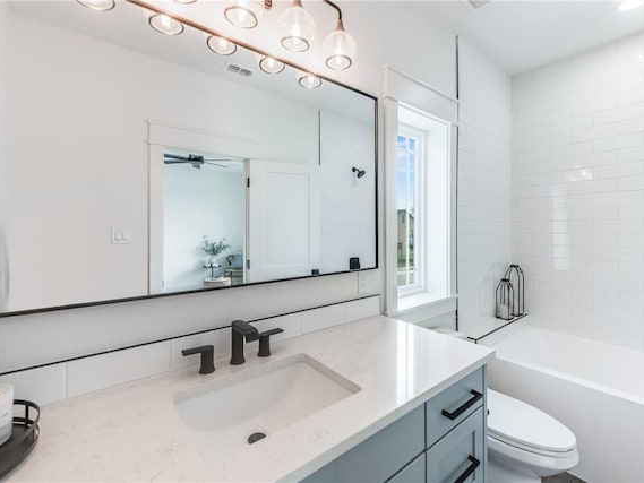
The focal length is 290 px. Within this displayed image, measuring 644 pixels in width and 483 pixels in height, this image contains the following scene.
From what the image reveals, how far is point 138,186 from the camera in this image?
2.86 ft

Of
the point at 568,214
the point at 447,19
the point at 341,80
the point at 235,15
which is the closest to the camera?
the point at 235,15

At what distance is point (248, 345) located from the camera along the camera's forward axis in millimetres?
1067

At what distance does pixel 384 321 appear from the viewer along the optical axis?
1.41 metres

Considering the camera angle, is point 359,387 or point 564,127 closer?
point 359,387

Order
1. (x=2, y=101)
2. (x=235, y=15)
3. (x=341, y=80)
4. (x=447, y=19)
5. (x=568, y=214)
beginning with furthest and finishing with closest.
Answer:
(x=568, y=214)
(x=447, y=19)
(x=341, y=80)
(x=235, y=15)
(x=2, y=101)

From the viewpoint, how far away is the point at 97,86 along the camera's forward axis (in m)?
0.81

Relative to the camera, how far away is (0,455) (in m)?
0.52

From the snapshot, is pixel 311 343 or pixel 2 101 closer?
pixel 2 101

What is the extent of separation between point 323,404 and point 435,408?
324mm

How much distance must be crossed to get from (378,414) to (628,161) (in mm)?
2645

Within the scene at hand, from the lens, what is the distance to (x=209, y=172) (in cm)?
102

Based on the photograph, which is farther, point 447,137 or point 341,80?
point 447,137

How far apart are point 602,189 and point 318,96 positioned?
2284mm

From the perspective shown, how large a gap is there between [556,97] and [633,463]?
97.4 inches

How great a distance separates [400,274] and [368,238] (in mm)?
641

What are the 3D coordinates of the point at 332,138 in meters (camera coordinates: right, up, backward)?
(0.05, 0.48, -1.37)

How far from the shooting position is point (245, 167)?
3.58ft

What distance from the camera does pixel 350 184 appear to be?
143 centimetres

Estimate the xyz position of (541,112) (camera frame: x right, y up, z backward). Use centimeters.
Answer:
(184, 108, -247)

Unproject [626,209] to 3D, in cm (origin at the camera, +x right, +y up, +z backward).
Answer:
(216, 22, -209)

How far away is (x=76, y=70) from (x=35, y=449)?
0.89 meters

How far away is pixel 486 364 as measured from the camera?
105cm
